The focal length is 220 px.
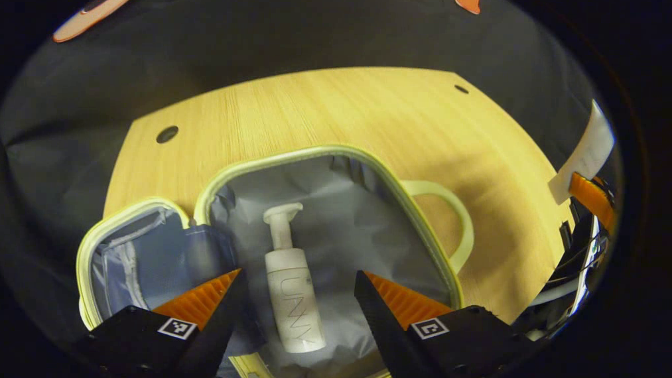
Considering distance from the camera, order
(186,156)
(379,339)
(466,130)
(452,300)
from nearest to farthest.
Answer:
(379,339) < (452,300) < (186,156) < (466,130)

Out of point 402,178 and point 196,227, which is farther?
point 402,178

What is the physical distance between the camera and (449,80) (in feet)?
2.01

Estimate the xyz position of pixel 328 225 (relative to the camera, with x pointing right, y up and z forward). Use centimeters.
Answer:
(-0.9, -5.3, 27.2)

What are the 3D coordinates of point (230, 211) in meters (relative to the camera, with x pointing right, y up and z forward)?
(-0.138, -0.035, 0.253)

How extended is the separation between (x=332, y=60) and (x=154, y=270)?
2.108 feet

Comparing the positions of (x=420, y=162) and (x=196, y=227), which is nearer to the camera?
(x=196, y=227)

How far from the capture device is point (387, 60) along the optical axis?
1.748 feet

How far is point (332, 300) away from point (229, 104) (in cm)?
50.0

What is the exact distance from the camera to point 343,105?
443 mm

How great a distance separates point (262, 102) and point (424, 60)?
1.882 feet

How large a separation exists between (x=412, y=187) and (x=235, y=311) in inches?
12.22

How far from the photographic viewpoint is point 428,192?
1.085 feet

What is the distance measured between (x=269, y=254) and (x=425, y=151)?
0.34m

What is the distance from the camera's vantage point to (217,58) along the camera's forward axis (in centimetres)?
33.0

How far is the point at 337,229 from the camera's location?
10.58 inches

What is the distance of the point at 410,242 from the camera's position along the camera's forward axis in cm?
23.4

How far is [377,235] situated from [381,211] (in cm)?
3.5

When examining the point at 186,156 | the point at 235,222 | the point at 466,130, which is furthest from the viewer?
the point at 466,130

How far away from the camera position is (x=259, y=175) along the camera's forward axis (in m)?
0.25

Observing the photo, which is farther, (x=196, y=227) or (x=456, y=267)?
(x=456, y=267)

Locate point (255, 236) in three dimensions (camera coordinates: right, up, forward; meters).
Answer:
(-0.103, -0.070, 0.252)

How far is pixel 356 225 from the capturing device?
0.892ft
